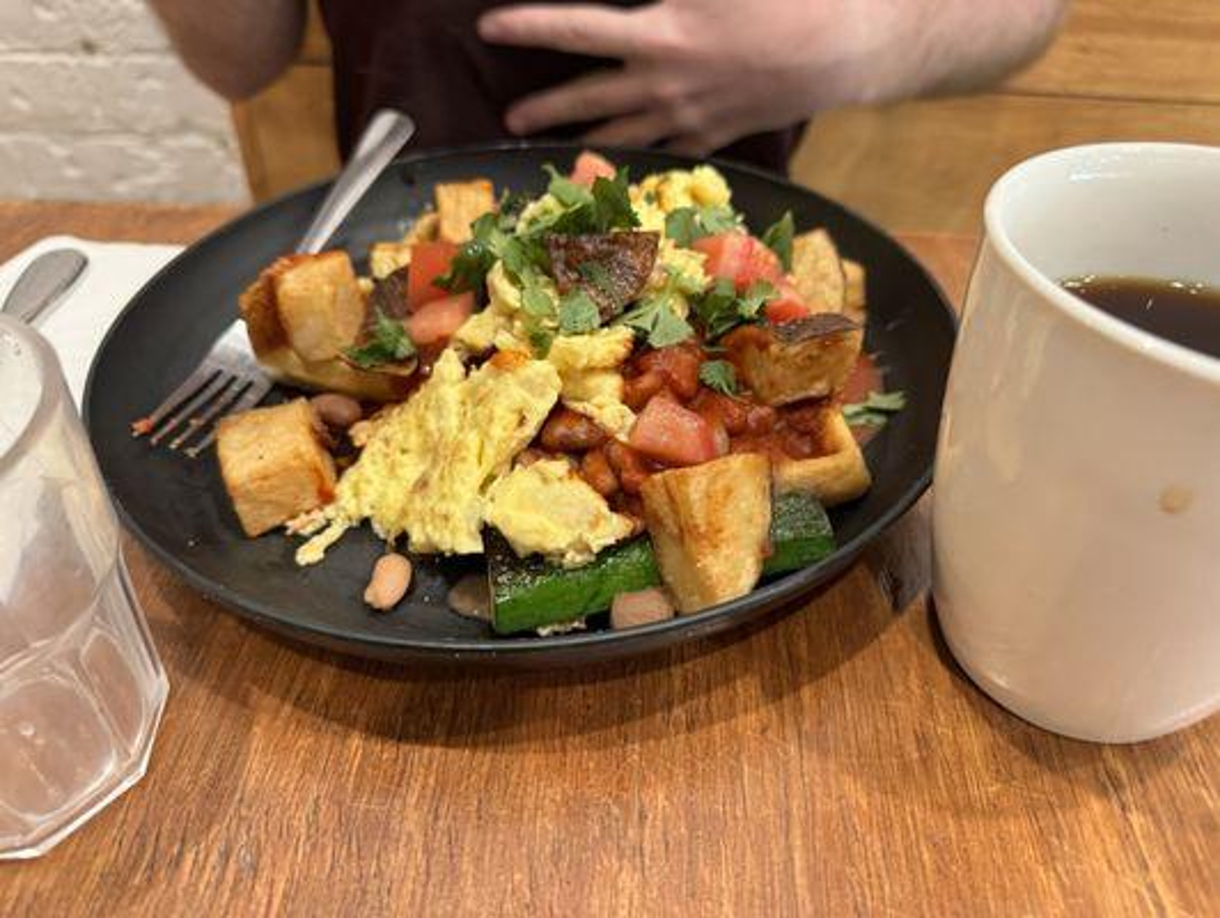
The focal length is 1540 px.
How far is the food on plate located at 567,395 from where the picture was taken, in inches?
The depth is 17.9 in.
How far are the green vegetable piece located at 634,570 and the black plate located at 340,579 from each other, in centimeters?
They're about 8.1 cm apart.
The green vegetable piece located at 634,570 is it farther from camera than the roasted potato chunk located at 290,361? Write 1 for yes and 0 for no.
0
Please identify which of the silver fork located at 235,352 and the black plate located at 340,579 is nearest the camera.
The black plate is closest.
